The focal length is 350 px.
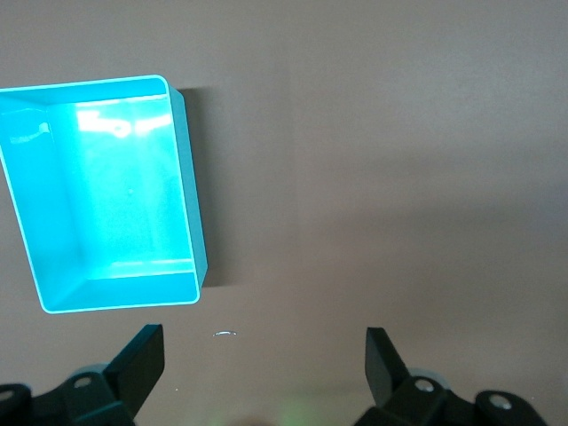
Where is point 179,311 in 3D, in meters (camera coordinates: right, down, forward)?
(-0.196, 0.173, 0.629)

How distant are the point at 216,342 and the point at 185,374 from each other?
0.095m

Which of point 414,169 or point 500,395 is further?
point 414,169

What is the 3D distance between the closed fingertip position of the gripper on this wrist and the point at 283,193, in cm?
42.7

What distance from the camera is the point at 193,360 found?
2.145 feet

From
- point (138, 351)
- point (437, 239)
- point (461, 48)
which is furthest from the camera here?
point (437, 239)

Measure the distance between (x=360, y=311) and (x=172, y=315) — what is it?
346 millimetres

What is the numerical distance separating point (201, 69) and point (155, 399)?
2.034 feet

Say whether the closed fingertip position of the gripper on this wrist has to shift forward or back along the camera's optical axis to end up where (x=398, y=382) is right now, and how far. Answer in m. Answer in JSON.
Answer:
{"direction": "back", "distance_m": 0.051}

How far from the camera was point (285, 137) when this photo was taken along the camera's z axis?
557 mm

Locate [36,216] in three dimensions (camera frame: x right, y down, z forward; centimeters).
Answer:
(-38.2, -0.1, 52.1)

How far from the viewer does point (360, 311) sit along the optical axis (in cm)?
63.1

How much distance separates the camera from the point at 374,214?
0.588 metres

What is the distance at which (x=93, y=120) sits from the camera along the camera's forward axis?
0.552m

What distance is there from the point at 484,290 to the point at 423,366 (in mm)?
184

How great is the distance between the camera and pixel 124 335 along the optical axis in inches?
25.20

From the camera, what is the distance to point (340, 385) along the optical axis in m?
0.668

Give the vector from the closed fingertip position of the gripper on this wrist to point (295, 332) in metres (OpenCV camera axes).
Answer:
(0.027, 0.153, 0.476)

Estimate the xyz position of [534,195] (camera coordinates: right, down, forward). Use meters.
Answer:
(0.424, -0.036, 0.582)

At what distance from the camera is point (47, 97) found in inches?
19.19

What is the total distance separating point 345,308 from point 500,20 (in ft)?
1.724

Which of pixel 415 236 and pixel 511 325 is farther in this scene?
pixel 511 325

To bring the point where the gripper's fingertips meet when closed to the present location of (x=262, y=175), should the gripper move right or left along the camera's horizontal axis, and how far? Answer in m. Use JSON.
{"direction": "left", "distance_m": 0.030}

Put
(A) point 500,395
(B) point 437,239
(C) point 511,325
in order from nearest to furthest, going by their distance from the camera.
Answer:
(A) point 500,395 → (B) point 437,239 → (C) point 511,325

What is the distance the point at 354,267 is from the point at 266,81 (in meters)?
0.346

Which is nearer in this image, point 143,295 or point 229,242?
point 143,295

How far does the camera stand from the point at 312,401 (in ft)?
2.220
